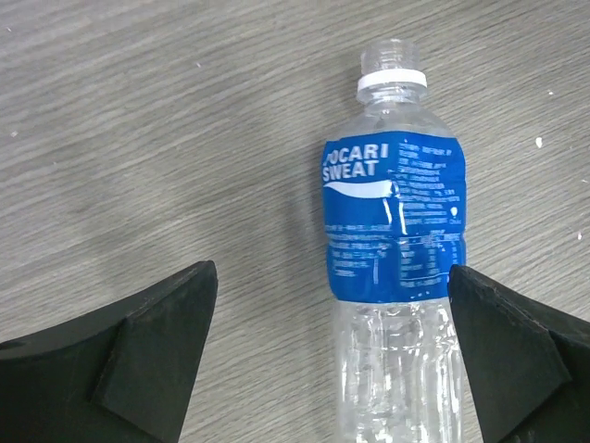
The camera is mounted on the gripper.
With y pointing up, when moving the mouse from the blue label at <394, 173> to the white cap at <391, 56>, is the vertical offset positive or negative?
positive
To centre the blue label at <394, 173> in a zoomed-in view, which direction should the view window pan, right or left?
right
